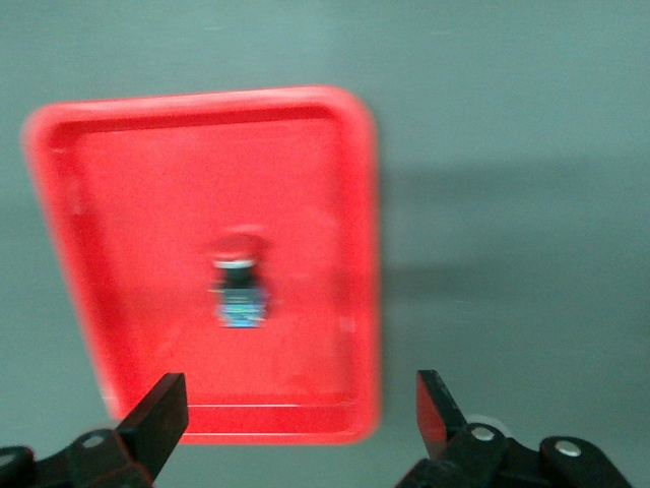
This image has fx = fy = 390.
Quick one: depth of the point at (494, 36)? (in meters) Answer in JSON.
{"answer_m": 0.282}

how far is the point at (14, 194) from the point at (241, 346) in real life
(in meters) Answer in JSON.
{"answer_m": 0.246}

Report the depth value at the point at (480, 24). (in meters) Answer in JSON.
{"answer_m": 0.280}

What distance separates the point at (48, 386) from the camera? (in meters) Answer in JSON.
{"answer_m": 0.428}

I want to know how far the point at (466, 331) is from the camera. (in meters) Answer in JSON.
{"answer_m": 0.371}

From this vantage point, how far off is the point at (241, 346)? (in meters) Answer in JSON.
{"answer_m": 0.391}

